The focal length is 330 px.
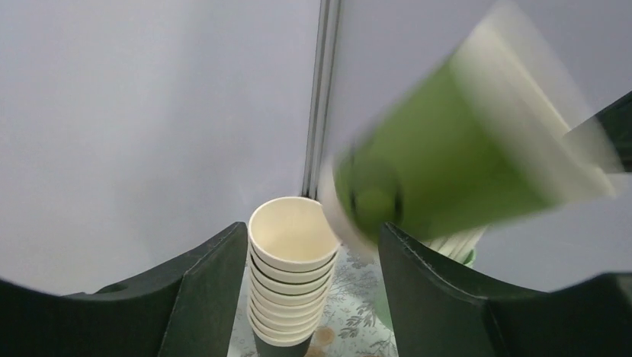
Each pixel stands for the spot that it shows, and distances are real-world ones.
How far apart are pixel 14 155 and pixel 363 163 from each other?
34.6 centimetres

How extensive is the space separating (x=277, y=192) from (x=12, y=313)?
2.194 feet

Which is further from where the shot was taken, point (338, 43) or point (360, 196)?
point (338, 43)

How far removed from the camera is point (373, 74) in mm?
580

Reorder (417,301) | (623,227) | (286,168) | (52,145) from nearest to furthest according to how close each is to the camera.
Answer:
(417,301) → (52,145) → (623,227) → (286,168)

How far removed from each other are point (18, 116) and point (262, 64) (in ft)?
1.013

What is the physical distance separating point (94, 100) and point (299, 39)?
0.331 metres

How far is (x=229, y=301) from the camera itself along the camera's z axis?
0.117 m

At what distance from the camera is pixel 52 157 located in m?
0.338

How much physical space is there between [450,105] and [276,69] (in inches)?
18.15

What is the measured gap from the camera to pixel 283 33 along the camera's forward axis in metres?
0.521

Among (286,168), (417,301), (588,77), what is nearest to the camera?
(417,301)

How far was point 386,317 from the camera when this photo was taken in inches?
19.46

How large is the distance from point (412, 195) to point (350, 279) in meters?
0.457

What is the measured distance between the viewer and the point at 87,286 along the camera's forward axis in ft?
1.427

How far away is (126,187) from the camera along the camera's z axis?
0.419m

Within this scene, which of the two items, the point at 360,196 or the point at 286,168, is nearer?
the point at 360,196

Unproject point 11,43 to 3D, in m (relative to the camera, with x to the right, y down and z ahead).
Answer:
(-0.258, -0.114, 0.279)

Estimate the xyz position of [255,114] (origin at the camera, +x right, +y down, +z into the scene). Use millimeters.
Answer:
(-101, -107, 551)

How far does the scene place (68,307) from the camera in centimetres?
4.4

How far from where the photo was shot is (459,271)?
0.284ft

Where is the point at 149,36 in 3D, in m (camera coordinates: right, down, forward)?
(-0.184, -0.158, 0.363)

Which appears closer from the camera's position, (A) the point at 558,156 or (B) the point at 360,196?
(A) the point at 558,156
